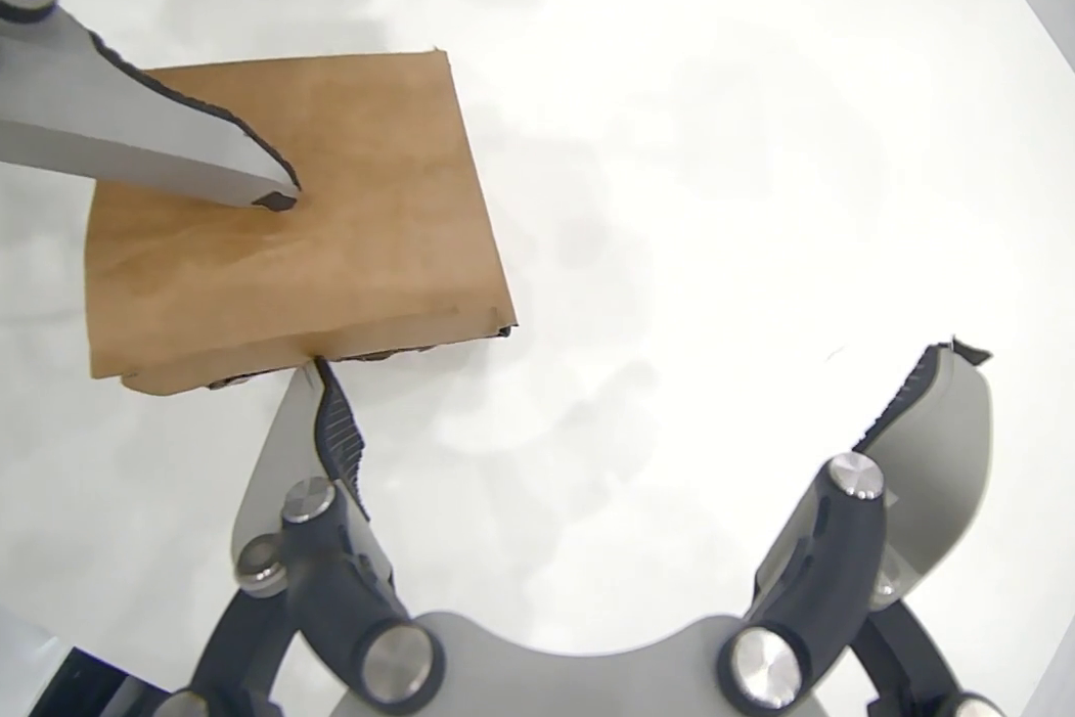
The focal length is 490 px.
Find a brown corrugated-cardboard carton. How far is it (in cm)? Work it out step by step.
Pixel: (385, 257)
Edges: (85, 246), (477, 176)
Span in the image = sqrt((477 - 85)^2 + (246 - 176)^2) = 398 px
Actual span: about 8.6 cm
Distance from the camera = focal length * actual span / span in the image = 490 * 8.6 / 398 = 10.6 cm
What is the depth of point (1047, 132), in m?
0.32
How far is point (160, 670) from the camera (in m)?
0.19
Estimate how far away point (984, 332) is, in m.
0.31
